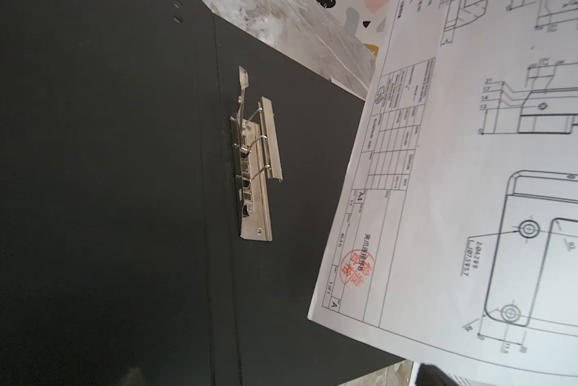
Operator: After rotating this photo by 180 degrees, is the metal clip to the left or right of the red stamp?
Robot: right
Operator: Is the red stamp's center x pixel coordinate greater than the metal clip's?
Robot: yes
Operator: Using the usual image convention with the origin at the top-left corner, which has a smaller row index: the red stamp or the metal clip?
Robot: the metal clip
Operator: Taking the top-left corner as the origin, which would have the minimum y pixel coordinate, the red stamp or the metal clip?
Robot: the metal clip
